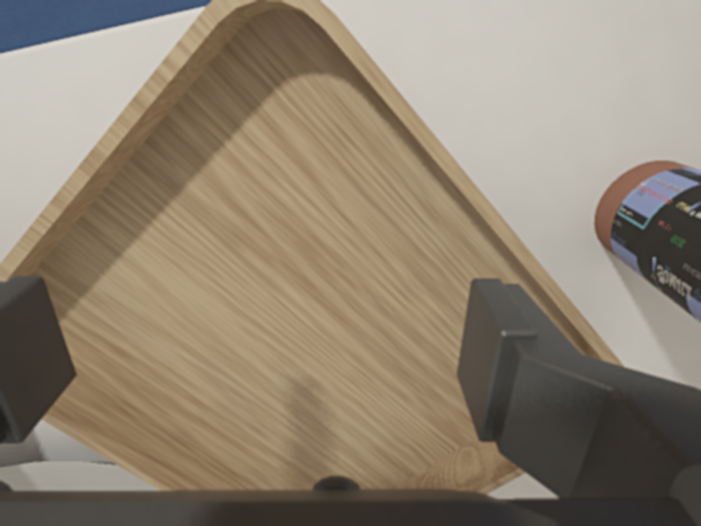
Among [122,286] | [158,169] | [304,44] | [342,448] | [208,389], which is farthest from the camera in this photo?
[342,448]

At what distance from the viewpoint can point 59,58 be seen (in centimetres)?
17.6

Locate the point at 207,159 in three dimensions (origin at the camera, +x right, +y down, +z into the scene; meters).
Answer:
(-0.063, -0.045, 0.191)

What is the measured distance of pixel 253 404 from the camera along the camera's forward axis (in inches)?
9.98

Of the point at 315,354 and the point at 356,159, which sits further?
the point at 315,354

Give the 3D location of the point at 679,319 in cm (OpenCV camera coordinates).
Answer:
(17.5, 3.0, 23.0)

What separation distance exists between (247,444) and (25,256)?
0.162m

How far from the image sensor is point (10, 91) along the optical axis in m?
0.181

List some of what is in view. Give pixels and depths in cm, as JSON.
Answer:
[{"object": "tray", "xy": [275, 270], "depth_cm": 21.5}]

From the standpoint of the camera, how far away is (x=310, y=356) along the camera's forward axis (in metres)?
0.238

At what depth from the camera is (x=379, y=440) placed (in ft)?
0.873

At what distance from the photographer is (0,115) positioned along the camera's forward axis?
18.6cm

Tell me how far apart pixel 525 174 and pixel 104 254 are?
0.664ft

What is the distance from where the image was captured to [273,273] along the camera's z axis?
21.5cm

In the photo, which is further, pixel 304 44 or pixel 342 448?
pixel 342 448

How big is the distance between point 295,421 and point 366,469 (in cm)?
6.0

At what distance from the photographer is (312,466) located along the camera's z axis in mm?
276

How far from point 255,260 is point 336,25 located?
11.3cm
